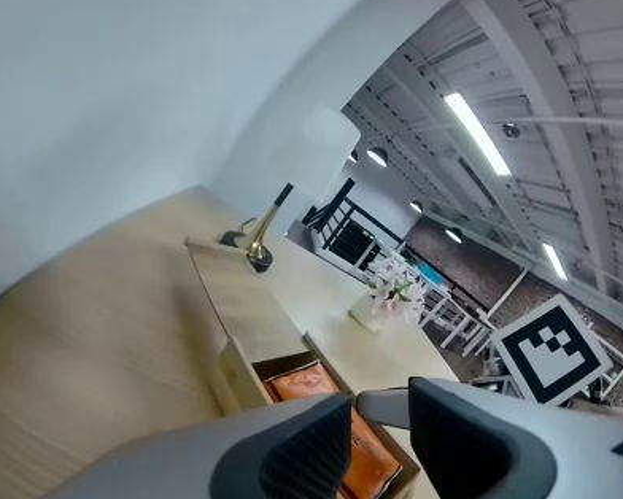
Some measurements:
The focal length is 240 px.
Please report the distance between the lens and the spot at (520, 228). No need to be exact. about 346 centimeters
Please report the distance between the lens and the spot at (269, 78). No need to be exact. about 71 centimeters
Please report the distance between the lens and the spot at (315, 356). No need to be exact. about 29 centimeters
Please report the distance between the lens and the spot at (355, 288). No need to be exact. about 87 centimeters
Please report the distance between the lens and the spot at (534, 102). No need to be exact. about 124 centimeters
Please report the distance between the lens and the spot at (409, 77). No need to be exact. about 270 centimeters
